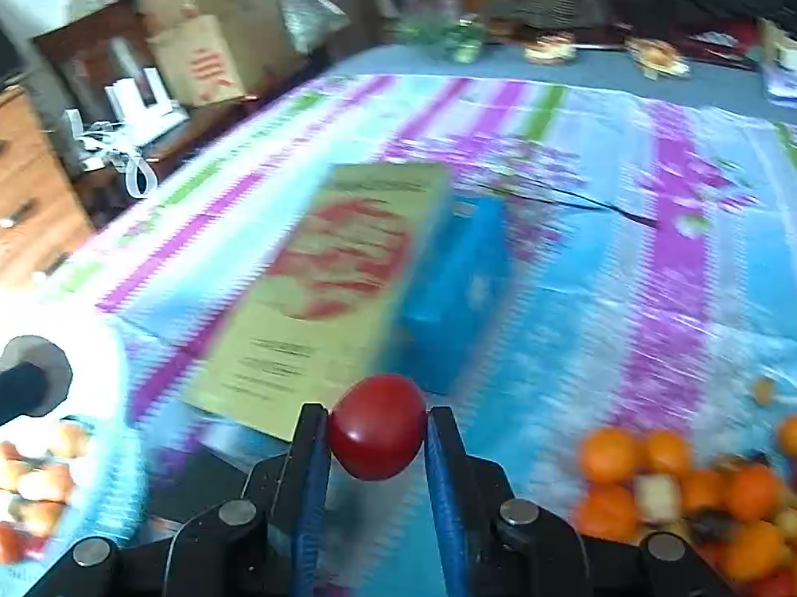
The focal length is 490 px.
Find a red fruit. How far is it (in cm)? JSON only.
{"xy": [379, 418], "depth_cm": 11.1}
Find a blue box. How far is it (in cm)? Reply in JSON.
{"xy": [458, 281], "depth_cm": 36.1}
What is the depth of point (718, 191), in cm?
50.7
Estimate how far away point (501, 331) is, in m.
0.417
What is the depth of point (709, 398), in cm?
31.8
